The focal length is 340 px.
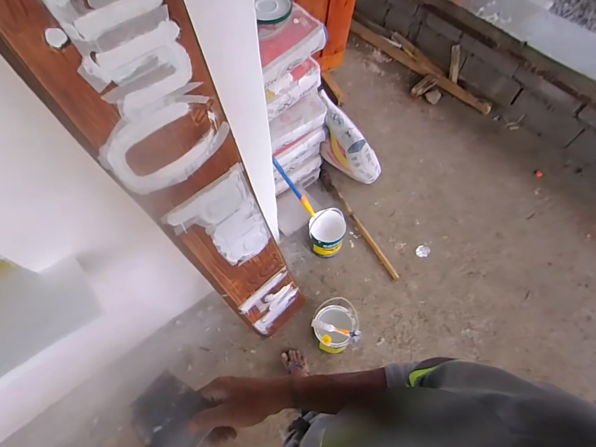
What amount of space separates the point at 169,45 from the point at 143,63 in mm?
46

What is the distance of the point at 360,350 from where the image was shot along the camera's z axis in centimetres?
142.5

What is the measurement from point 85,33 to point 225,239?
0.544 meters

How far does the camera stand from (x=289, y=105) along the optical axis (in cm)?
126.0

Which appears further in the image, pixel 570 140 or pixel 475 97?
pixel 475 97

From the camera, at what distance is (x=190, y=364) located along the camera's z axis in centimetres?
138.9

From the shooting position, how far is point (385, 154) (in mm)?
2094

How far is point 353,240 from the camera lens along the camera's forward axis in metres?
1.715

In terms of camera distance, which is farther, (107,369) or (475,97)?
(475,97)

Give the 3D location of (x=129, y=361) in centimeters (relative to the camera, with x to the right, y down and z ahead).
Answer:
(-69.4, 56.7, 138.4)

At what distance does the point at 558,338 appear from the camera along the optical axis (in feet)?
4.605

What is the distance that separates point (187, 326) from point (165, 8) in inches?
48.21

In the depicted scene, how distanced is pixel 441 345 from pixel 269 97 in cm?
124.6

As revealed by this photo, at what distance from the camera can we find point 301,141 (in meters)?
1.442

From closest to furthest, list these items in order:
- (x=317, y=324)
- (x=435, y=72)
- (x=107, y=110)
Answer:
(x=107, y=110) < (x=317, y=324) < (x=435, y=72)

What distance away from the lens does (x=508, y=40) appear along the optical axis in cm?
171.0

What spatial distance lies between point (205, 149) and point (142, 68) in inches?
7.51

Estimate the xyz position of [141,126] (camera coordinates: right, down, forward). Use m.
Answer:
(-0.255, -0.158, 0.546)

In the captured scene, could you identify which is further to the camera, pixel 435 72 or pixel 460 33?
pixel 435 72

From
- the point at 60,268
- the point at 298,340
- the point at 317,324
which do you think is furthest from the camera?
the point at 298,340

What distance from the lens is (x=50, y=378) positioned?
54.11 inches

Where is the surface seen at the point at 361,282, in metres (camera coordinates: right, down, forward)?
(0.304, 0.280, 1.602)

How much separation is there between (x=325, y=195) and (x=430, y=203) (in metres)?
0.594
